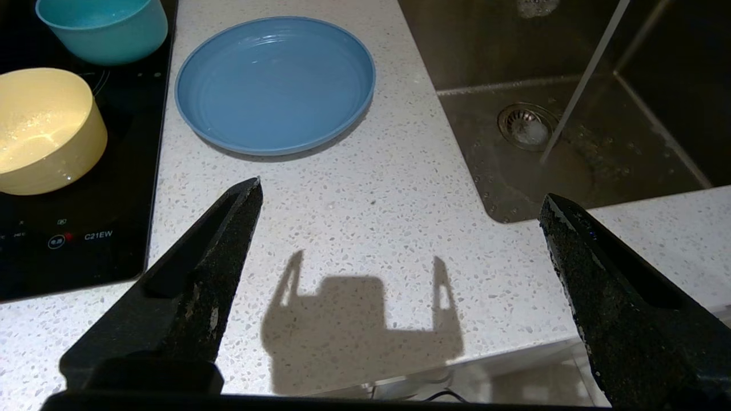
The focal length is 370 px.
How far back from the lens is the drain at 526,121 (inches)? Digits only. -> 28
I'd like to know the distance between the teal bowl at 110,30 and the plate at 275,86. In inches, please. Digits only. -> 7
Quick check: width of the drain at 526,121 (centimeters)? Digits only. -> 10
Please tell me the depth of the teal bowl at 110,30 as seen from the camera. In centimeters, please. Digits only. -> 37
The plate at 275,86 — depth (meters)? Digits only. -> 0.40
